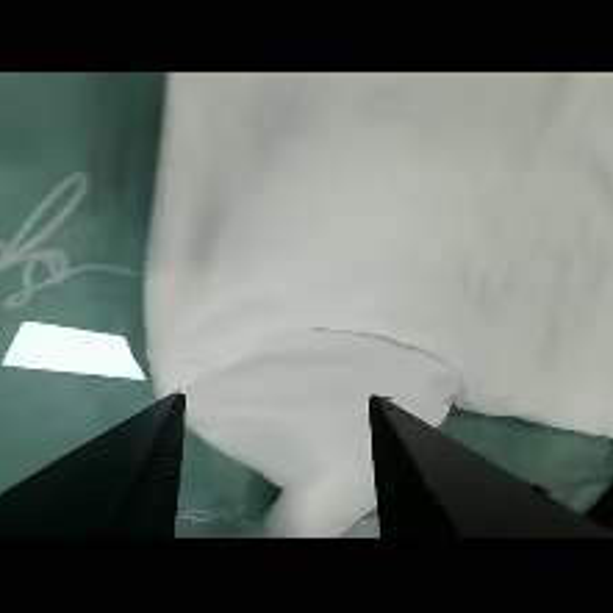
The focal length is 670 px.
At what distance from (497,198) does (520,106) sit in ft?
0.142

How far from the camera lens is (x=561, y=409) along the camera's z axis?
516mm

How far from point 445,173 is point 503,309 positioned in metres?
0.121

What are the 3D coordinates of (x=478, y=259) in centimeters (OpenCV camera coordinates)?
(8.3, -2.3, 32.6)

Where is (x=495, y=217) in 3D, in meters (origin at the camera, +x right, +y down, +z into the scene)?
(0.088, -0.041, 0.314)

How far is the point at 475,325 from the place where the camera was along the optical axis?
362 millimetres

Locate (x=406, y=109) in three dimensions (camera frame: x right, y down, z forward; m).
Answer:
(0.036, -0.071, 0.243)

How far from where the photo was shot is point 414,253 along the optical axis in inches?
11.56

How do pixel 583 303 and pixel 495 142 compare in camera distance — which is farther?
pixel 583 303

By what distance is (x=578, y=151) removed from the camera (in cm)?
32.1

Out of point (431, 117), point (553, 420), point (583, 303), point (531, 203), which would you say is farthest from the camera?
point (553, 420)

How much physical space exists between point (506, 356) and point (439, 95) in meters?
0.203

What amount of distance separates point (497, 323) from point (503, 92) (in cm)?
14.6

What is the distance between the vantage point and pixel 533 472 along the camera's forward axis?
22.84 inches

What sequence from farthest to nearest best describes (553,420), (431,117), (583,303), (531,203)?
(553,420)
(583,303)
(531,203)
(431,117)

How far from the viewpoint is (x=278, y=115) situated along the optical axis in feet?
0.697

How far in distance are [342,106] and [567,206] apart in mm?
172

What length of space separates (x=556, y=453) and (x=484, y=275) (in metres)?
0.310

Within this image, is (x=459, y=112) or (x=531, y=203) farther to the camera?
(x=531, y=203)

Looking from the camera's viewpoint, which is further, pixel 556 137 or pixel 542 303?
pixel 542 303

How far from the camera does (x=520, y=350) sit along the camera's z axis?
1.350ft

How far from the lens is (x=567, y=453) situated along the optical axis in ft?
1.971

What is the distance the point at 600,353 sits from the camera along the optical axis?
0.494 metres
